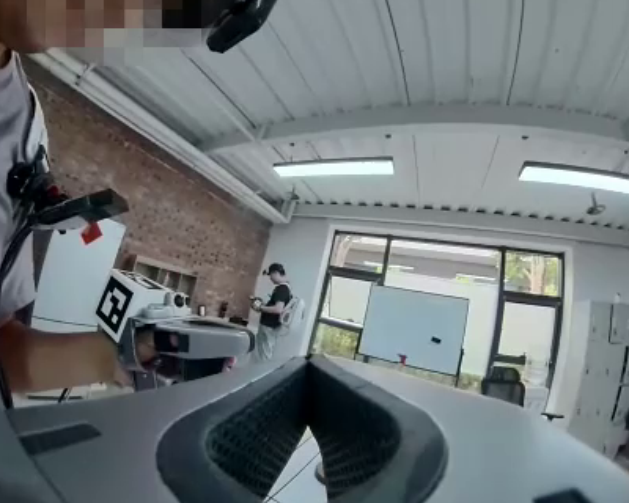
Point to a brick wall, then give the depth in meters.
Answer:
(158,217), 2.379 meters

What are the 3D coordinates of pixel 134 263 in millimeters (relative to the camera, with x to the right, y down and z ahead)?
(-1829, 133, 2065)

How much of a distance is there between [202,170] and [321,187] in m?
1.62

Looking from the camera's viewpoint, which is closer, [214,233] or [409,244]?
[214,233]

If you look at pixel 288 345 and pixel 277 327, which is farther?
pixel 288 345

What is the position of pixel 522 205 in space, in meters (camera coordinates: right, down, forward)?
(2.508, -0.534, 2.321)

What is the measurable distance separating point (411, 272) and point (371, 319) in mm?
1078

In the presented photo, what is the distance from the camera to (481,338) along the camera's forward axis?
9.058ft

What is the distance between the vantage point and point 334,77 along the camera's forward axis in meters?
1.48

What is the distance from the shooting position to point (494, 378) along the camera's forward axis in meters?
1.92

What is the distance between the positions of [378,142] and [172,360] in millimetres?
2306

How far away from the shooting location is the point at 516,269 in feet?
9.06

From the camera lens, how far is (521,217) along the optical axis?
2.56m

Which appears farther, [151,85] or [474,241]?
[474,241]

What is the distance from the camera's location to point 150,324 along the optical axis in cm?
20.9

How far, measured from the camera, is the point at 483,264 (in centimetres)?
300.6

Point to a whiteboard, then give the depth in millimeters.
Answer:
(415, 329), 2613 millimeters

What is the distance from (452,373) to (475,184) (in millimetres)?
2093

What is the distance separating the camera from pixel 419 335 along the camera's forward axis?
257.6cm
